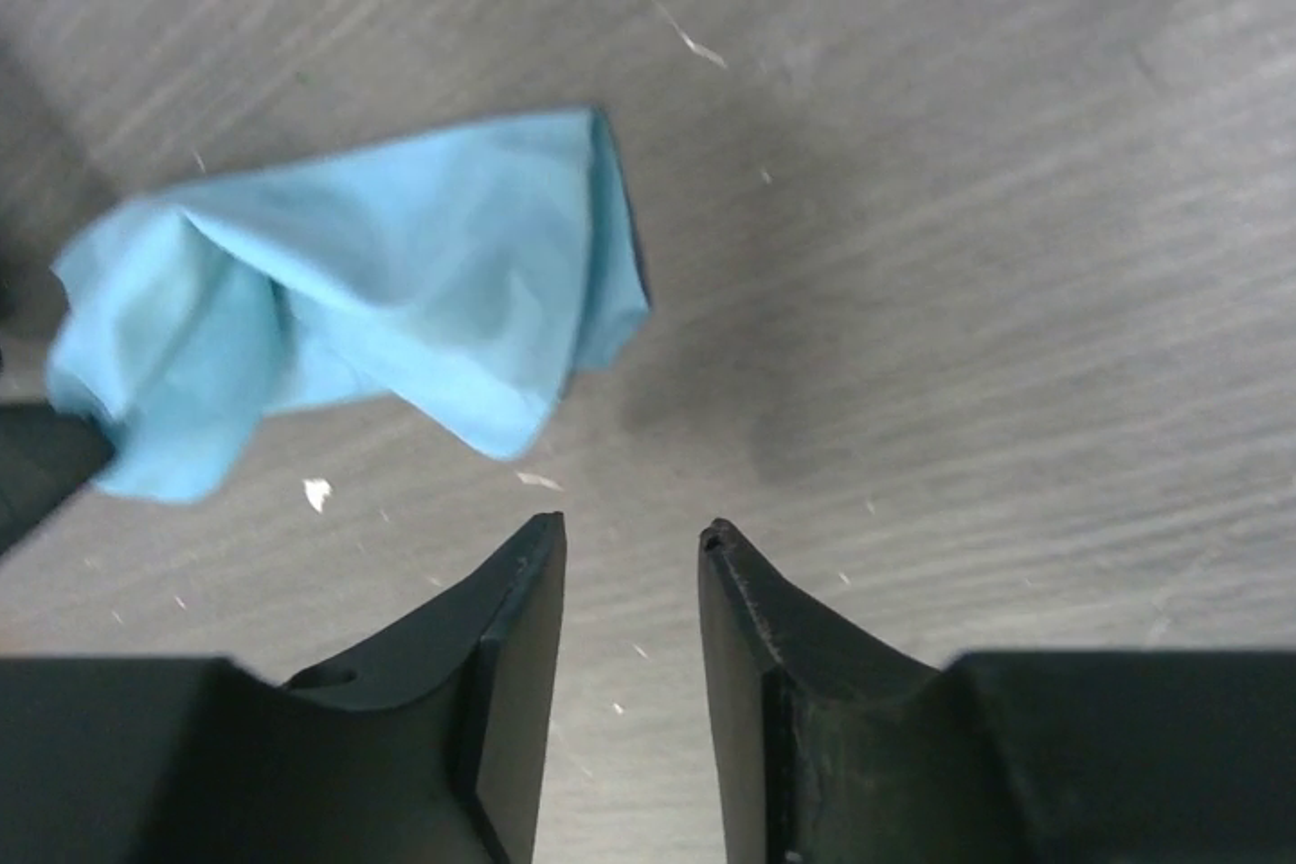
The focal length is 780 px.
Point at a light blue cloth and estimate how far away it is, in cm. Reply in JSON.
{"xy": [411, 269], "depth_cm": 13.9}
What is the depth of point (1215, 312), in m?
0.121
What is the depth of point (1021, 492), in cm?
14.5
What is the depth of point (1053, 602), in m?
0.154
